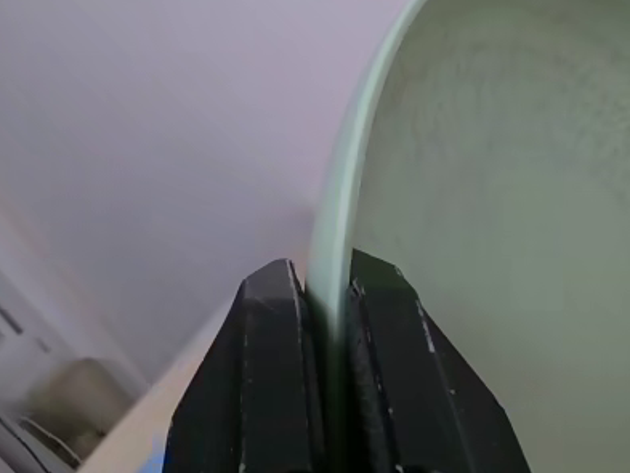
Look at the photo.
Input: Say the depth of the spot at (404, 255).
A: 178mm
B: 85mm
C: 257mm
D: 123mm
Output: D
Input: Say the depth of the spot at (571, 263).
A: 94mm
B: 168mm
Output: B
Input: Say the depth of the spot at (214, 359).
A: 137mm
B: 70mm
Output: B
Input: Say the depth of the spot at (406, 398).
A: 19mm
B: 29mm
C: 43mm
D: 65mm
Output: D
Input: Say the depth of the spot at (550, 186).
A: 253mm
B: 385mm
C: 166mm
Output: C
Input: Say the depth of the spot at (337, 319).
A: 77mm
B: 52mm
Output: A
